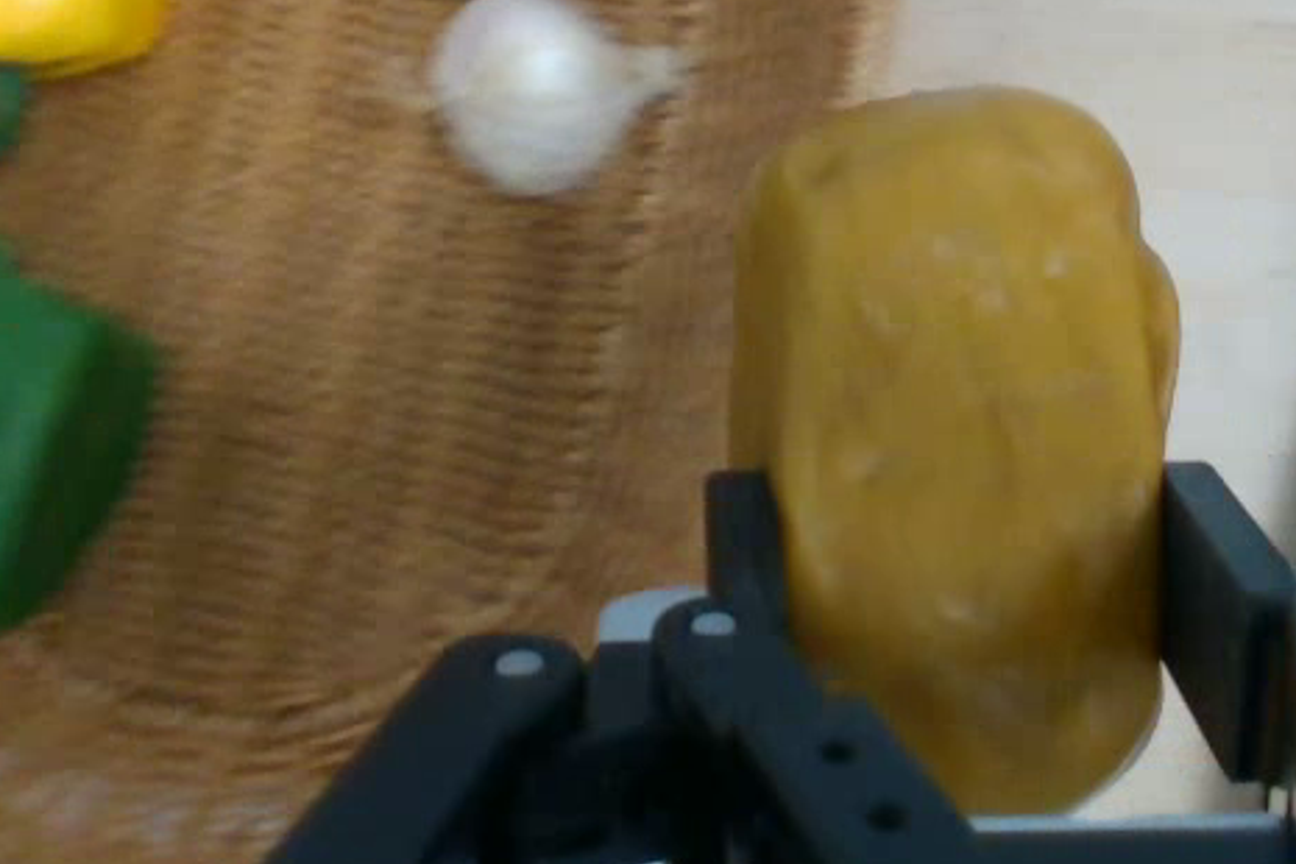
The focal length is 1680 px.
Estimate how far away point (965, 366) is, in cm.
17.8
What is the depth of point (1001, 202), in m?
0.18
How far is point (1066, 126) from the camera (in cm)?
19.3
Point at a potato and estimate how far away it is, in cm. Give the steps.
Location: (954, 430)
Edges: (731, 439), (1163, 460)
Apparent size = sqrt((1163 - 731)**2 + (460 - 439)**2) = 433 px
Real size ~ 5.0 cm
Distance = focal length * real size / apparent size = 1680 * 5.0 / 433 = 19.4 cm
